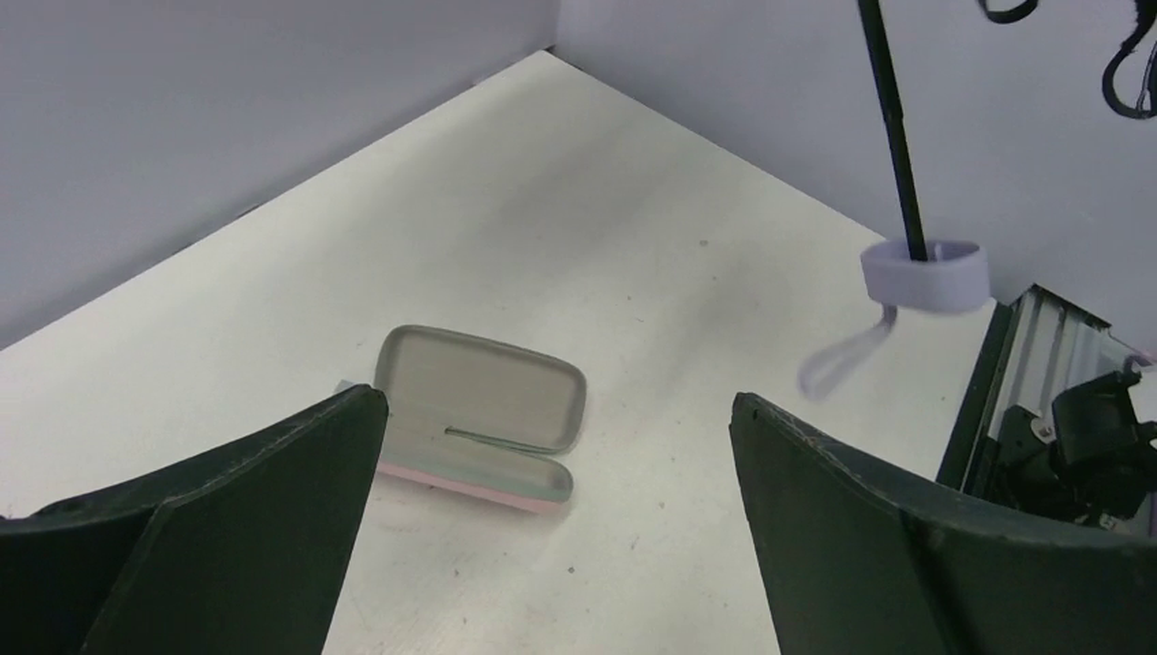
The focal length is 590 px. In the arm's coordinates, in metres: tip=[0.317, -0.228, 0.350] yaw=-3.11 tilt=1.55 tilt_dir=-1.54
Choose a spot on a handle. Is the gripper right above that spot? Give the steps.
Handle: at (925, 270)
Going straight down, the gripper lands at: (490, 649)
Gap right in the image: about 0.167 m
Gap up in the image: about 0.106 m
Image right, in the arm's axes = (cos(yaw), sin(yaw)) = (cos(-3.11), sin(-3.11)) = (-1.000, -0.032)
Image up, in the arm's axes = (-sin(yaw), cos(yaw)) = (0.032, -1.000)
Move = gap right * image right + gap up * image up = 0.167 * (-1.000, -0.032) + 0.106 * (0.032, -1.000) = (-0.164, -0.111) m
New position = tip + move = (0.317, -0.228) + (-0.164, -0.111) = (0.153, -0.339) m
Length of the move = sqrt((-0.164)^2 + (-0.111)^2) = 0.198 m
Lined up (within 0.02 m)? 0.198 >= 0.02, so no
